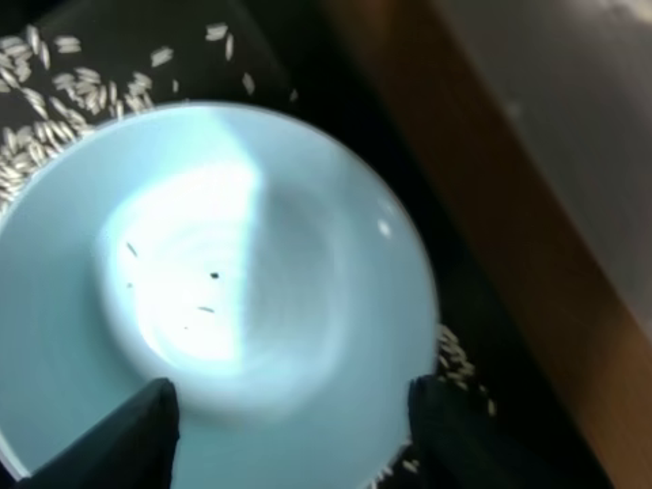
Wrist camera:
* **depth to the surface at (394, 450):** 12.7 centimeters
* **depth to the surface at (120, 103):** 14.5 centimeters
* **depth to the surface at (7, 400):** 10.8 centimeters
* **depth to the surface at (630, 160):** 18.7 centimeters
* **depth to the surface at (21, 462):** 10.6 centimeters
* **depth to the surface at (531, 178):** 17.9 centimeters
